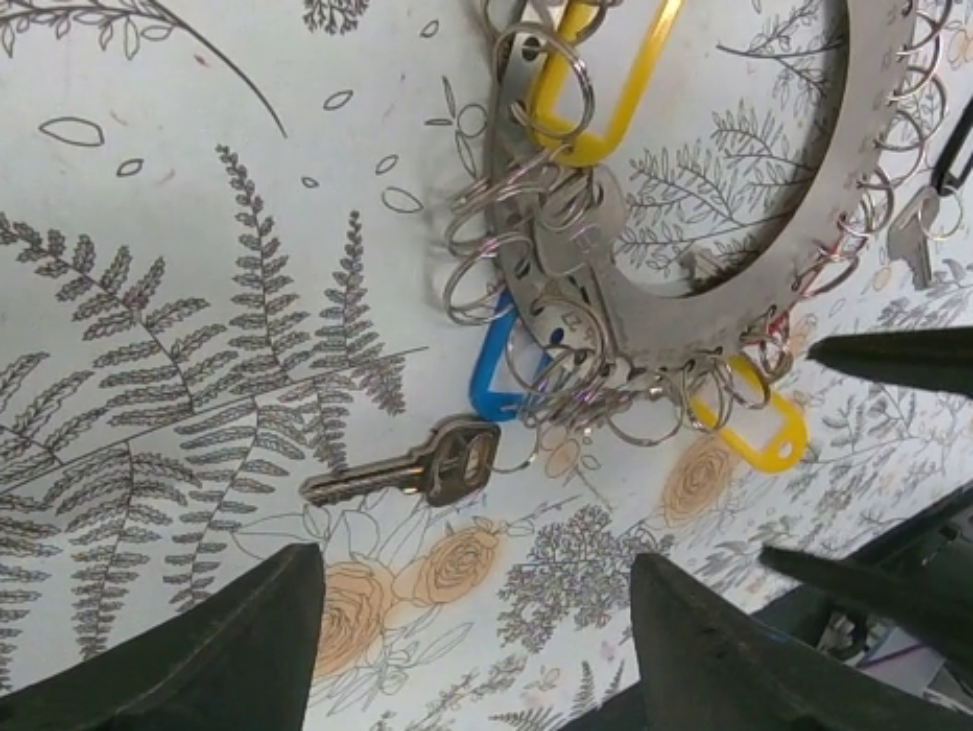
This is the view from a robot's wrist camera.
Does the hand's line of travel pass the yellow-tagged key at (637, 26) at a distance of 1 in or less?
no
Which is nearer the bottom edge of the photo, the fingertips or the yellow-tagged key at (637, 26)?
the fingertips
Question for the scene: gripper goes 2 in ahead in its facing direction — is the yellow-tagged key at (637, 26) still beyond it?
yes
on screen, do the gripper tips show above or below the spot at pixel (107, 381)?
below
